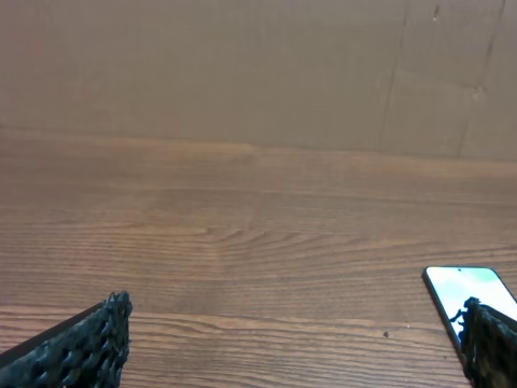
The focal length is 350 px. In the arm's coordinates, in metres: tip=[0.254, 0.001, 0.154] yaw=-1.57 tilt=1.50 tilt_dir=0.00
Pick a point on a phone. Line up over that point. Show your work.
Phone: pixel (455, 283)
Spot straight below the gripper: below the image
Offset right in the image ≈ 0.165 m
Offset up in the image ≈ 0.185 m
Image right, in the arm's axes = (cos(yaw), sin(yaw)) = (cos(-1.57), sin(-1.57)) = (0.001, -1.000)
Image up, in the arm's axes = (-sin(yaw), cos(yaw)) = (1.000, 0.001)
Move = offset right × image right + offset up × image up = 0.165 × (0.001, -1.000) + 0.185 × (1.000, 0.001) = (0.185, -0.165) m
New position = tip + move = (0.254, 0.001) + (0.185, -0.165) = (0.439, -0.164) m
Length of the move = √(0.185² + (-0.165)²) = 0.248 m
Already lined up (within 0.02 m)? 0.248 ≥ 0.02, so no
